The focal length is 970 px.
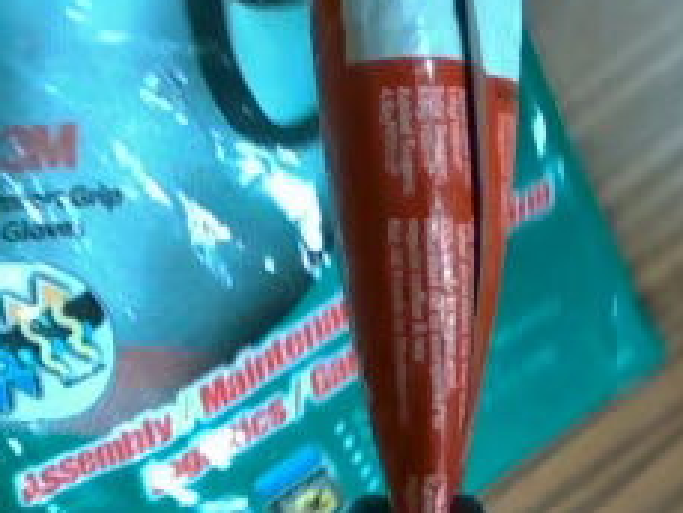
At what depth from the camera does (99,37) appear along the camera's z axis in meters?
0.160

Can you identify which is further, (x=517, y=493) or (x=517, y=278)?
(x=517, y=493)

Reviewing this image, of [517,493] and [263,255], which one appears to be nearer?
[263,255]

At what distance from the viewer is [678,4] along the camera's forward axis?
202 mm

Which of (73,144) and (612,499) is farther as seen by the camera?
(612,499)

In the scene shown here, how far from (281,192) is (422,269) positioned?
102 millimetres

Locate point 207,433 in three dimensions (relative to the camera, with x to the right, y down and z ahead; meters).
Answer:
(-0.025, 0.033, 0.187)

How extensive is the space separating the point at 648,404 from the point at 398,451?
17.9cm

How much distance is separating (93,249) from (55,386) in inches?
1.04

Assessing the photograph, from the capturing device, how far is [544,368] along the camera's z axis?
0.683ft

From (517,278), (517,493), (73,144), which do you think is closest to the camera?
(73,144)

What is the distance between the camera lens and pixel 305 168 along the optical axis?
176 mm

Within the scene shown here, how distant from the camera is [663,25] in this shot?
0.667 ft

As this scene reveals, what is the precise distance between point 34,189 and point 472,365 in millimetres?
108

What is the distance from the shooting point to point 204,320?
0.590ft

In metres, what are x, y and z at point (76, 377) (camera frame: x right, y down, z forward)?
(-0.047, 0.021, 0.178)

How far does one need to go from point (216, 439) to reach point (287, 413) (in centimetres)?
1.4

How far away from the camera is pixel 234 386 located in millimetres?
184

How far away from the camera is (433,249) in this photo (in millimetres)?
77

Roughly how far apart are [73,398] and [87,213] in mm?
35

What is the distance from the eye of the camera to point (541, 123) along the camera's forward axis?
0.191m

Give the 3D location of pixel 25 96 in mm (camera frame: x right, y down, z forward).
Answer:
(-51, -26, 160)

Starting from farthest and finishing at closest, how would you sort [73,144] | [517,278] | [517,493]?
[517,493] → [517,278] → [73,144]
